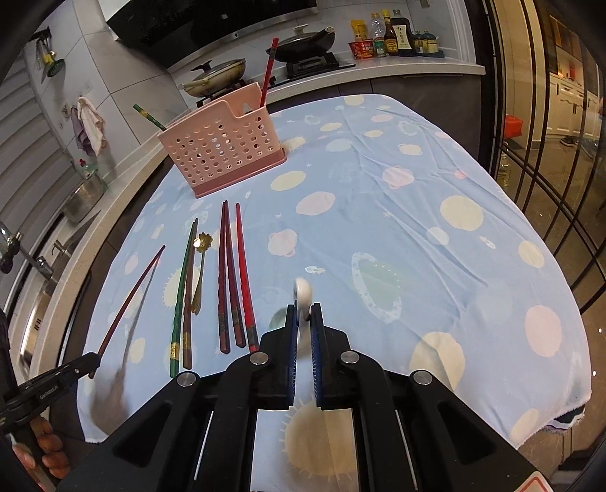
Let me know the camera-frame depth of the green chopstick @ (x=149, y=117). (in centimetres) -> 29.6 cm
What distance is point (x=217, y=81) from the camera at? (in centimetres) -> 75.0 cm
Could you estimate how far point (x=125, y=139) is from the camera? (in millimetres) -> 691 mm
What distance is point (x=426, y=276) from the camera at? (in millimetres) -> 177 mm
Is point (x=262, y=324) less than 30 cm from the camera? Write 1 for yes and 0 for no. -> 1
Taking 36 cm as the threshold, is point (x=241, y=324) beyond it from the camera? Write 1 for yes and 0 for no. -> 0
